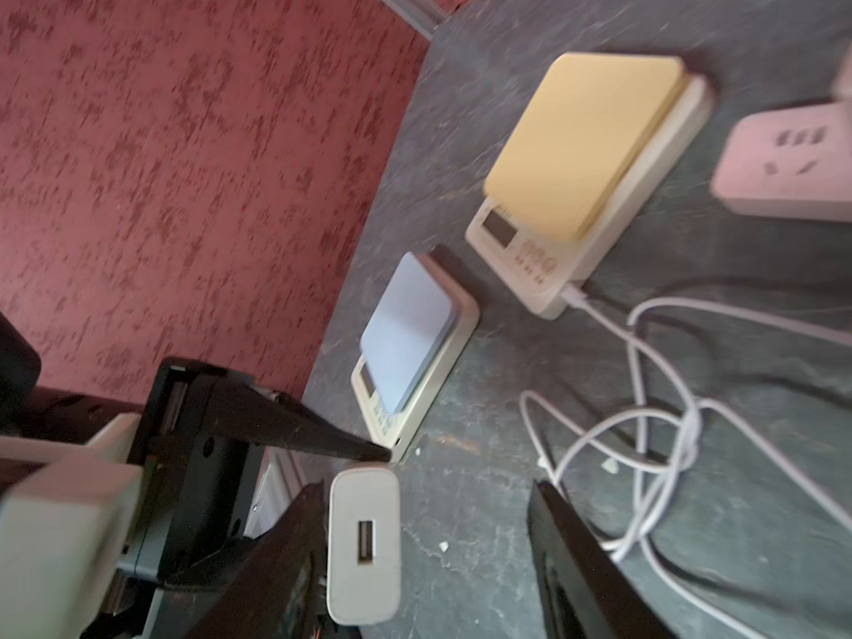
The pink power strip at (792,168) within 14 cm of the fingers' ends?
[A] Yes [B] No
B
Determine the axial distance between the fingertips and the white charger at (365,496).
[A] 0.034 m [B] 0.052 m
A
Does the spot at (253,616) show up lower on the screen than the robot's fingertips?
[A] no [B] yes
B
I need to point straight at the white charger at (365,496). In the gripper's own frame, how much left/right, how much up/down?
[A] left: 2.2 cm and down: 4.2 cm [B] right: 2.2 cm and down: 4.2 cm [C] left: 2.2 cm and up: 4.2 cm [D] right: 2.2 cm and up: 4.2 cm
A
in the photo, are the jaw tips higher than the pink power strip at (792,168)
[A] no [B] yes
A
